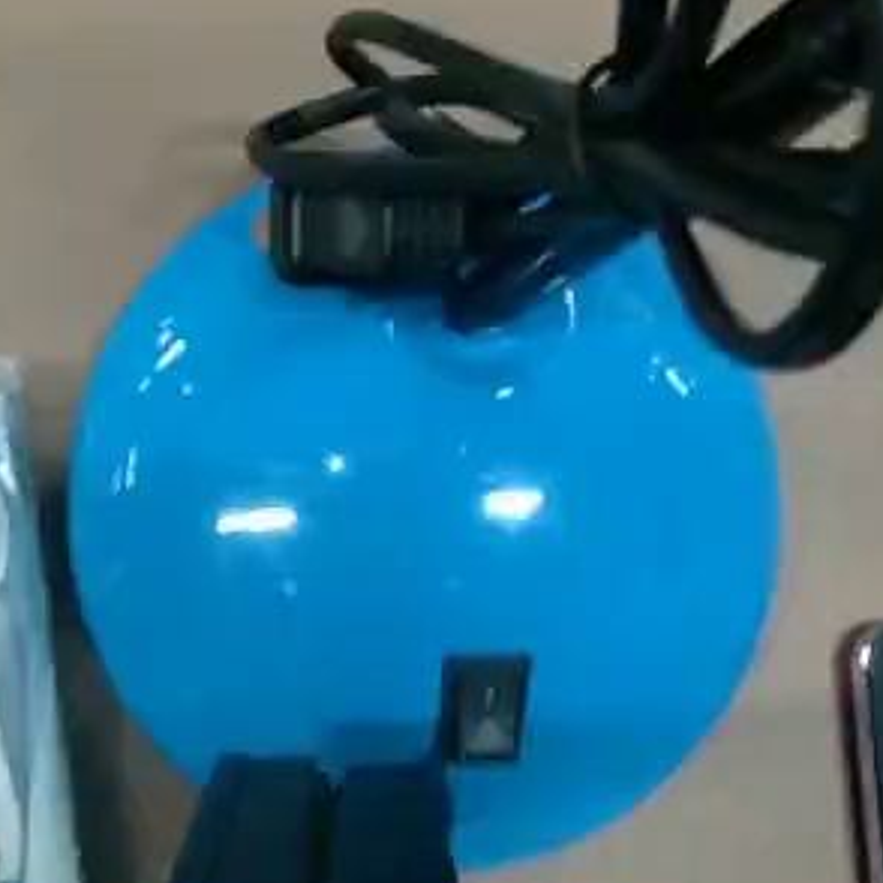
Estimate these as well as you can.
**Question:** For a two-finger grasp, how wide is the switch seen at (485, 707) (mm)?
**Answer:** Approx. 14 mm.

**Question:** How far away from the viewer does the lamp seen at (424, 527) sit (mm)?
**Answer:** Approx. 219 mm.

**Question:** How far is the switch seen at (485, 707) to the lamp seen at (424, 527) (mm)?
**Answer:** Approx. 40 mm.

